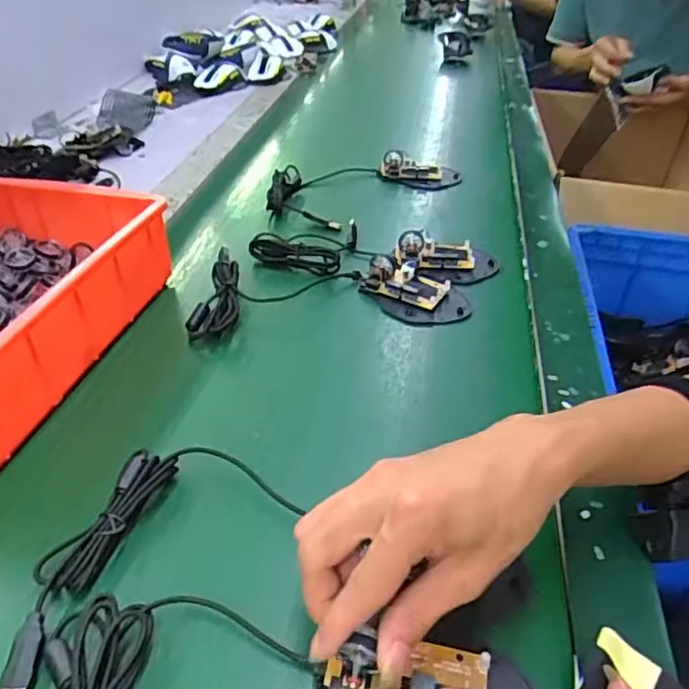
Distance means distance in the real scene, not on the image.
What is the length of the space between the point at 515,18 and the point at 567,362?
131.8cm

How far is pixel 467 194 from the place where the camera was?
74.9 cm

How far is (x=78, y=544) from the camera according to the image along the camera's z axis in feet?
1.148

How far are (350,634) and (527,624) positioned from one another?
0.374 feet

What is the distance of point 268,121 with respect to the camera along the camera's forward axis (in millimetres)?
982

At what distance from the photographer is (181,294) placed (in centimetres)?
58.6

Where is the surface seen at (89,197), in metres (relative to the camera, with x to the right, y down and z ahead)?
(-0.234, -0.135, 0.555)

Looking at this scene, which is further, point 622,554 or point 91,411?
point 91,411

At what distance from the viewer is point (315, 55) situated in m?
1.241

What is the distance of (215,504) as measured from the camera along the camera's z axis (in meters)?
0.412

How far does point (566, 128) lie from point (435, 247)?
0.721 m

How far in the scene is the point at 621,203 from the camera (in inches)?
38.74

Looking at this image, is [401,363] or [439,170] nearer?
[401,363]

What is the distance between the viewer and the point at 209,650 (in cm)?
31.9

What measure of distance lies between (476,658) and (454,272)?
375 mm

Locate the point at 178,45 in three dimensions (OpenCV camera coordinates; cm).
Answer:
(-31.4, -56.6, 114.5)

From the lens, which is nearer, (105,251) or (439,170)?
(105,251)

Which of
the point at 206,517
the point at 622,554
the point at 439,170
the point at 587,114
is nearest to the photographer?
the point at 622,554

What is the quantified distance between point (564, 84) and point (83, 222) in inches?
41.00

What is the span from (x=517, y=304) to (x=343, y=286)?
0.166 m

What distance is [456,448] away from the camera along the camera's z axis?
314 millimetres

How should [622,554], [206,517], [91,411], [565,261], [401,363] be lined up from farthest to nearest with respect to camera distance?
[565,261] → [401,363] → [91,411] → [206,517] → [622,554]

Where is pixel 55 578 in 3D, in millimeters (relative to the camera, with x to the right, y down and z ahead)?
(-159, 129, 334)
